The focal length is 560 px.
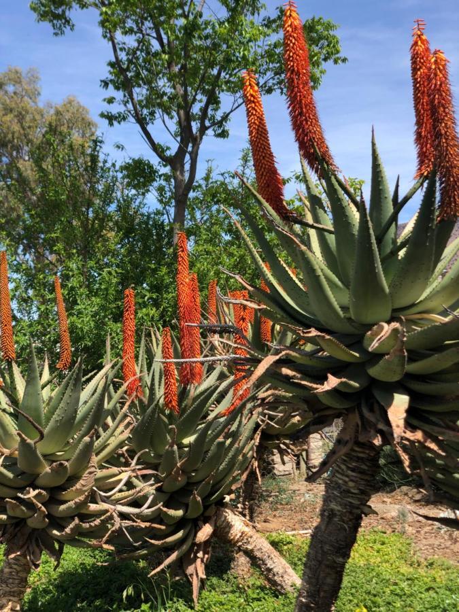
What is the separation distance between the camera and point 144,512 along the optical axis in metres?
4.02

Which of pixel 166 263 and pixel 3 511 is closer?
pixel 3 511

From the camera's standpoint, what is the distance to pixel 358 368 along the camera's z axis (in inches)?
92.2

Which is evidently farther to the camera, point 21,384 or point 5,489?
point 21,384

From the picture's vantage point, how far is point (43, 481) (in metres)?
3.44

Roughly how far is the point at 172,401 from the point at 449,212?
2694mm

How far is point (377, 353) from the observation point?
2303 mm

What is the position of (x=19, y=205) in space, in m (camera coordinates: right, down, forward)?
(-9.41, -4.49, 25.08)

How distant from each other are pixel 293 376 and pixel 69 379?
1852 millimetres

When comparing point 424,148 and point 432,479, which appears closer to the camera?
point 424,148

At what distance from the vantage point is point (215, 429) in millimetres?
4305

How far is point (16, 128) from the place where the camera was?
2850cm

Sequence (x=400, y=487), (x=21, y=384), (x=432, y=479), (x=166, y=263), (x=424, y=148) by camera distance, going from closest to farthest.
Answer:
(x=424, y=148), (x=432, y=479), (x=21, y=384), (x=400, y=487), (x=166, y=263)

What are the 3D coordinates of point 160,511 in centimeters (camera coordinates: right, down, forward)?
(-52, 153, 418)

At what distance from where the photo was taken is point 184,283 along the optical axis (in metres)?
3.90

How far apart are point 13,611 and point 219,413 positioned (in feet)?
6.71

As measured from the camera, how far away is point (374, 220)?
2.44m

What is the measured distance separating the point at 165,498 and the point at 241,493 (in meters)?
1.63

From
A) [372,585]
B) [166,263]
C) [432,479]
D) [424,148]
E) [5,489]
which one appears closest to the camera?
[424,148]

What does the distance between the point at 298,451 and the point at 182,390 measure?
9.29 ft

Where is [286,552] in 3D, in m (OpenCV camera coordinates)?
(0.68, 2.91, 6.62)

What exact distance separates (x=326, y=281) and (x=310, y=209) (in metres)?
0.51

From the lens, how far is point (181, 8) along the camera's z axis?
14875mm
